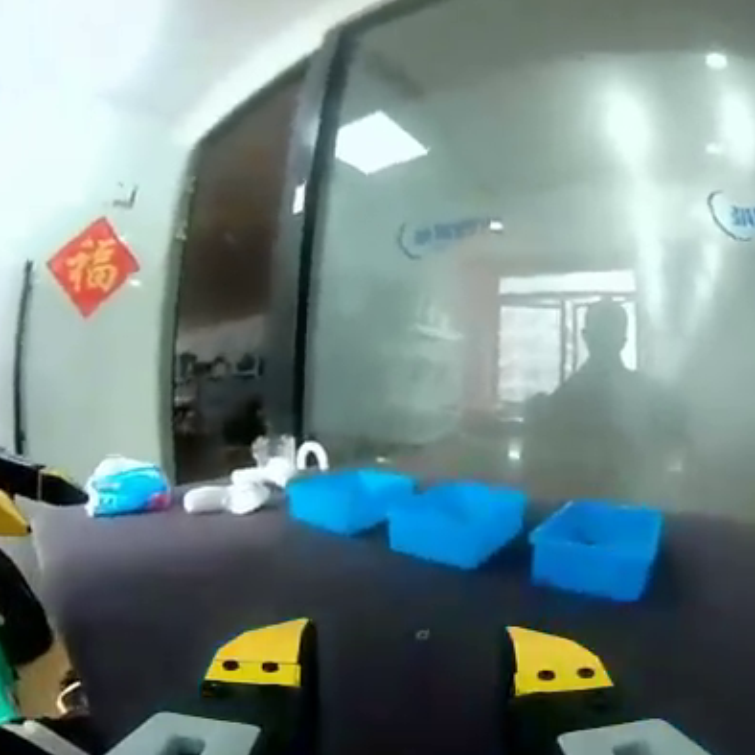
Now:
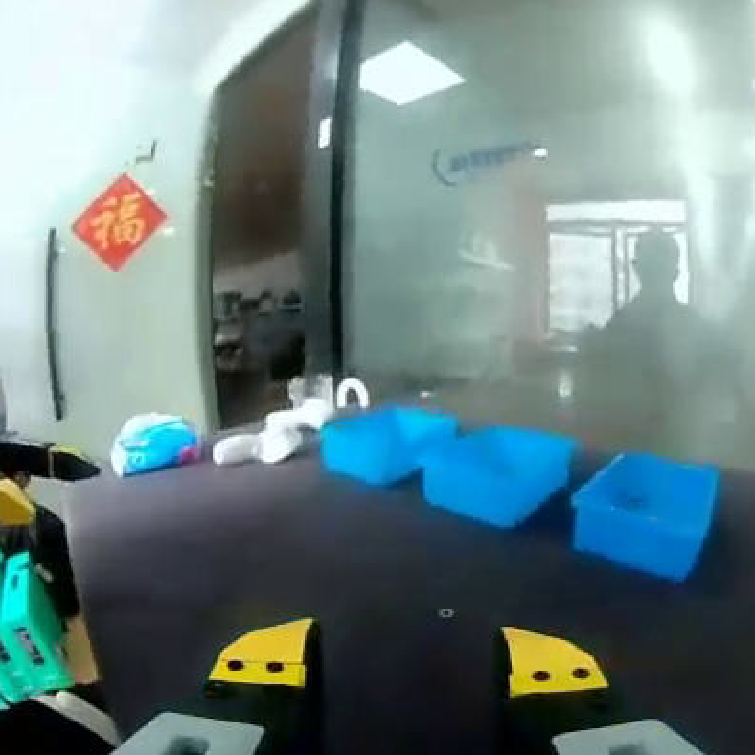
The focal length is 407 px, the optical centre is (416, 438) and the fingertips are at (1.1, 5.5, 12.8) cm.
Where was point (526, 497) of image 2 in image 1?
[485, 541]
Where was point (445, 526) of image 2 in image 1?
[411, 568]
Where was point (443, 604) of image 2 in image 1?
[419, 626]
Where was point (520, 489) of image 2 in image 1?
[480, 534]
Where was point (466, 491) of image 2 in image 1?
[430, 537]
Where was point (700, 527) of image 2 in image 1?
[647, 558]
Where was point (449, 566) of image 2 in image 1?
[419, 601]
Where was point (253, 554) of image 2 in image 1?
[226, 593]
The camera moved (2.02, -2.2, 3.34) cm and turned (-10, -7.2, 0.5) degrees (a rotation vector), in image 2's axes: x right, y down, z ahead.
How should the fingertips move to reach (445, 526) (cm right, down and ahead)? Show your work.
Same point in image 1: (411, 568)
Lens distortion: too large to triangulate
Depth by eye: about 38.3 cm
Right of the camera = (x - centre x) * depth / focal length = (445 - 416) * 38.3 / 407 = 2.7 cm
Down from the camera = (y - centre y) * depth / focal length = (526 - 438) * 38.3 / 407 = 8.3 cm
Offset = (right, down, depth) - fingertips = (2.7, 8.3, 38.3) - (1.1, 5.5, 12.8) = (1.6, 2.8, 25.5) cm
Would closing now pinch that exact spot? no
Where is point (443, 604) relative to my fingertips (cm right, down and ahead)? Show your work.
Same point in image 1: (419, 626)
Lens distortion: too large to triangulate
Depth by eye: about 27.0 cm
Right of the camera: about 1.8 cm
Down from the camera: about 11.7 cm
Offset = (right, down, depth) - fingertips = (1.8, 11.7, 27.0) - (1.1, 5.5, 12.8) = (0.7, 6.2, 14.2) cm
Would closing now pinch that exact spot? no
